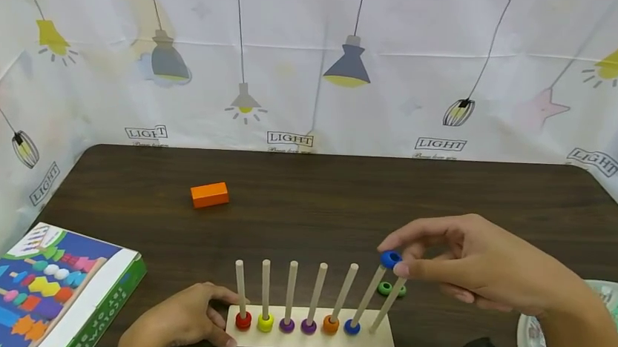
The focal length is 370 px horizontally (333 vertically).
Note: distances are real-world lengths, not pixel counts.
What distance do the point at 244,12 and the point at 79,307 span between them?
491 mm

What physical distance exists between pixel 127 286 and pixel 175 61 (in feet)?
1.319

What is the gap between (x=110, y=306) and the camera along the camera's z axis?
45.1 centimetres

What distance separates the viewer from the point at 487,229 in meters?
0.305

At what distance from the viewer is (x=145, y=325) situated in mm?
350

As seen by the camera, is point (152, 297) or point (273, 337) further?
point (152, 297)

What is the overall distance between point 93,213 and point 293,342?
0.408 meters

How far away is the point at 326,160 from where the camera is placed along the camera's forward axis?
0.808m

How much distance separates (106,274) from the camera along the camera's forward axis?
0.450m

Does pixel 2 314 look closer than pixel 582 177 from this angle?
Yes

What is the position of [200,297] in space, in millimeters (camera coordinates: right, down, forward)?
(-125, 158, 409)

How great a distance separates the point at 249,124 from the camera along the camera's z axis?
2.297 ft

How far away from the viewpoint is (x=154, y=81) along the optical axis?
640 millimetres

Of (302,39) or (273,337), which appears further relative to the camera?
(302,39)

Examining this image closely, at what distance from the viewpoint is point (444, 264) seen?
0.988ft

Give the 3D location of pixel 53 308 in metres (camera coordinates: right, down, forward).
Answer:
(-0.311, 0.182, 0.416)

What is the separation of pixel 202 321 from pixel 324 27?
469 millimetres

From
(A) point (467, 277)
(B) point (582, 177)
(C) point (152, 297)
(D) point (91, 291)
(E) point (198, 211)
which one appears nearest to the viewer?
(A) point (467, 277)

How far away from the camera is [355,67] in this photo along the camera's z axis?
58.4 centimetres

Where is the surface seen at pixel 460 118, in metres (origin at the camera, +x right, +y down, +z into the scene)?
(0.261, -0.107, 0.667)

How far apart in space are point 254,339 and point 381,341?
0.155 metres

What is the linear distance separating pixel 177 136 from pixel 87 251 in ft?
1.087

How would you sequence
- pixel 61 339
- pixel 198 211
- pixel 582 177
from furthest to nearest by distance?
pixel 582 177 > pixel 198 211 > pixel 61 339
